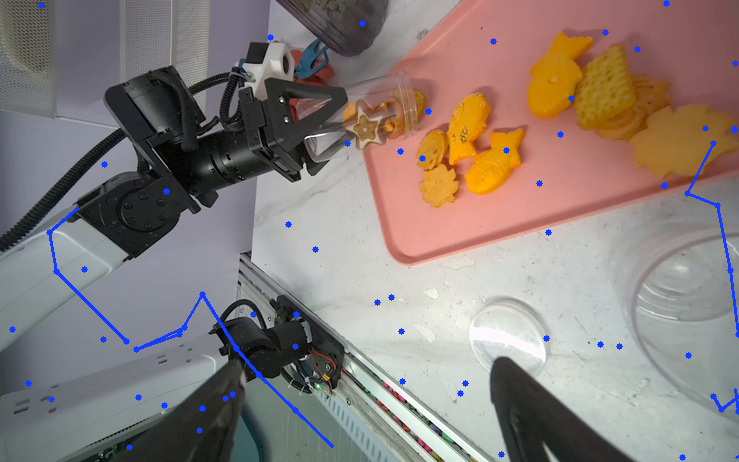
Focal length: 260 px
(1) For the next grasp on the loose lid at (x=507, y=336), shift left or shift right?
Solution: Right.
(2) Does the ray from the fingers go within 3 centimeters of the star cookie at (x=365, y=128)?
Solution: No.
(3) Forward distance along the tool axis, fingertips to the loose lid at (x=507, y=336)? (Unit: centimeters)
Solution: Around 11.7 centimeters.
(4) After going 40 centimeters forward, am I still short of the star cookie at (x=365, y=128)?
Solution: No.
